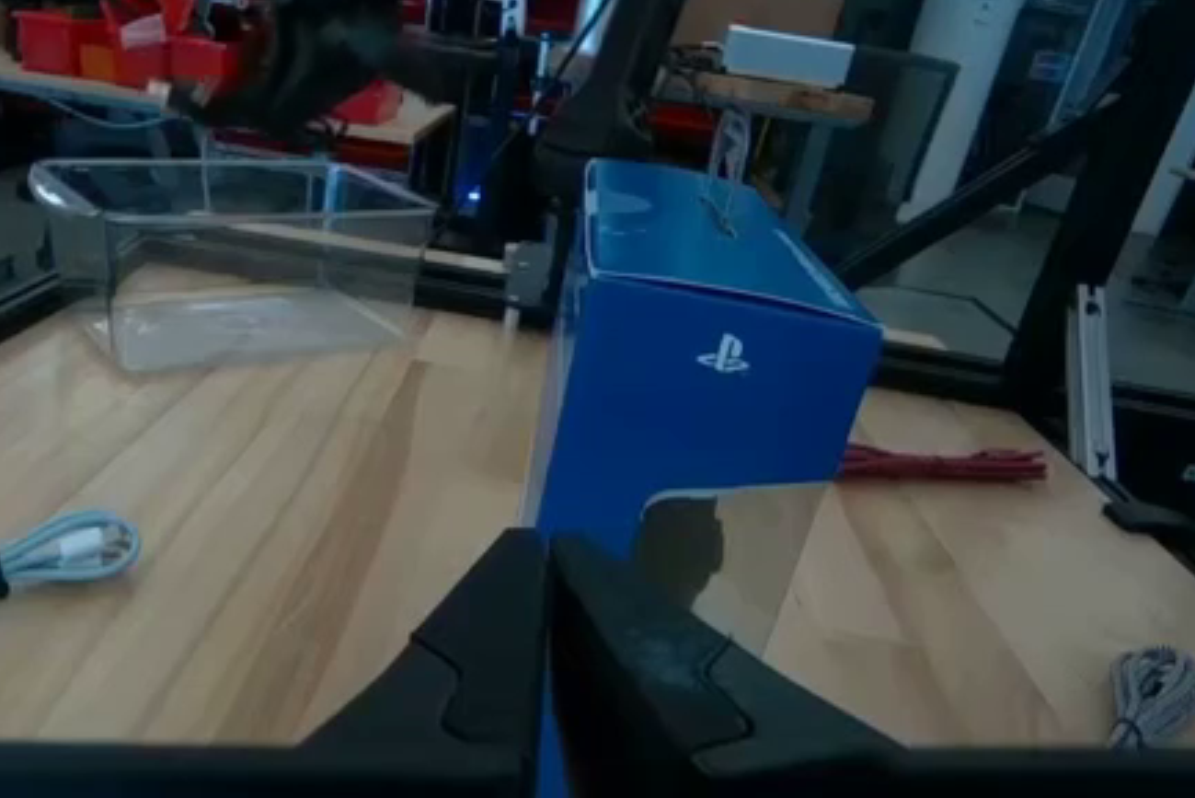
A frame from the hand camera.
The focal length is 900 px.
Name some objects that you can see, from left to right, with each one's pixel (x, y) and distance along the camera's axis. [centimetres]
1. red plastic bin: [51, 42], 220.8 cm
2. clear plastic bin: [172, 263], 53.8 cm
3. red plastic bin: [191, 59], 214.4 cm
4. white box: [749, 51], 215.9 cm
5. red cable bundle: [859, 462], 56.3 cm

